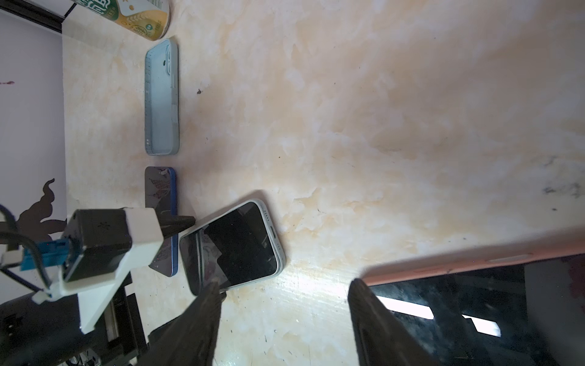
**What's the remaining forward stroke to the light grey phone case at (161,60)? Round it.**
~28 cm.

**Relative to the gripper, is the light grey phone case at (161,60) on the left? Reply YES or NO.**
YES.

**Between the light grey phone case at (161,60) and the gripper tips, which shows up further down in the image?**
The gripper tips.

